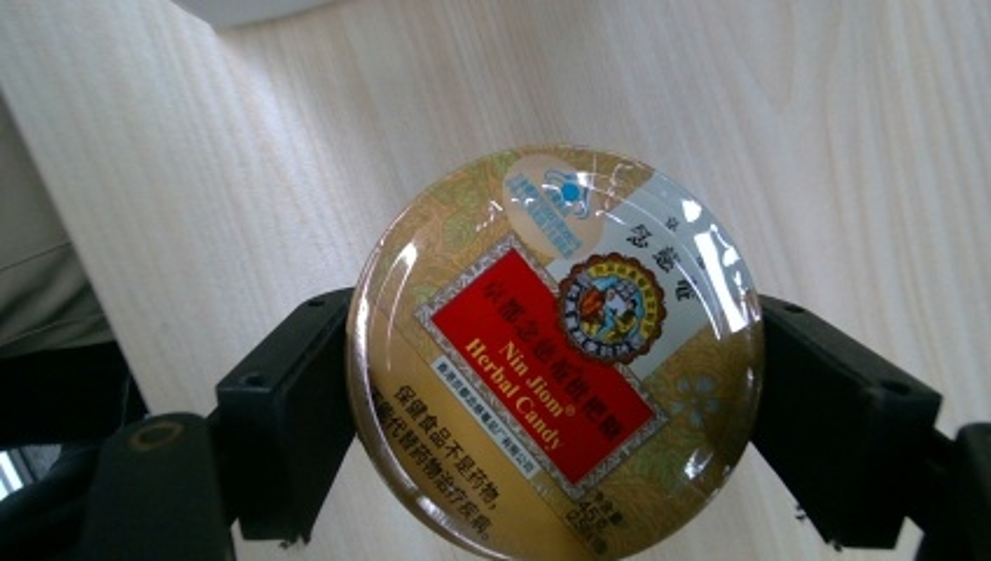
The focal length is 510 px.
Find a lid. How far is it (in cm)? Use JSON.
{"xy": [555, 356], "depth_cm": 8.1}
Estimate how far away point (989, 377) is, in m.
0.198
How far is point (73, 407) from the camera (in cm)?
32.4
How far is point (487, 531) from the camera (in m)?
0.081
